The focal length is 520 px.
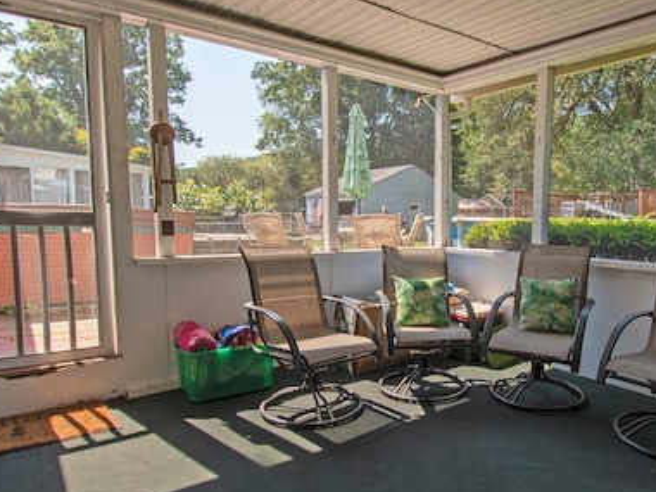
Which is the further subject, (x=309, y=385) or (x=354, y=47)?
(x=354, y=47)

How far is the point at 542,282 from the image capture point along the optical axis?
3.57 metres

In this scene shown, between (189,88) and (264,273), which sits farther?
(189,88)

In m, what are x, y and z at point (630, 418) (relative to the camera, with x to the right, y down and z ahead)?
(1.90, 1.09, 2.99)

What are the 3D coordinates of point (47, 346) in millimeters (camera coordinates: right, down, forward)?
(-1770, 655, 3719)

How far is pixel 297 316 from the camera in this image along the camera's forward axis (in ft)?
12.0

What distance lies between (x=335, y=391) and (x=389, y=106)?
4.33m

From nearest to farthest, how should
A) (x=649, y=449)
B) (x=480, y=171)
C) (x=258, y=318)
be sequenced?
(x=649, y=449), (x=258, y=318), (x=480, y=171)

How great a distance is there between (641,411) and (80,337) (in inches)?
146

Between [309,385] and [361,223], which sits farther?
[361,223]

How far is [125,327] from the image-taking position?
3773mm

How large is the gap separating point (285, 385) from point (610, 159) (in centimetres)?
312

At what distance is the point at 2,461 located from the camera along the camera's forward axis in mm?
2889

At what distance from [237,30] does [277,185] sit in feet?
5.00

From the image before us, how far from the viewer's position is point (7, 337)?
364 cm

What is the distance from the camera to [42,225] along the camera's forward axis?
369cm

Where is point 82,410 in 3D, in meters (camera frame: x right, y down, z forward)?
(-1.50, 1.03, 3.55)

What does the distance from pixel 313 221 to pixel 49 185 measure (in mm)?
1988

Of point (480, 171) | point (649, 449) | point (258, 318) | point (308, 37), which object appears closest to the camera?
point (649, 449)

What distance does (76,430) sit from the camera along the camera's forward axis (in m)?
3.23

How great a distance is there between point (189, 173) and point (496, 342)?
2.60m

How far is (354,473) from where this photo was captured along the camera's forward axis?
2.53 m

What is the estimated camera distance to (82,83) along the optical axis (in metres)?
3.73
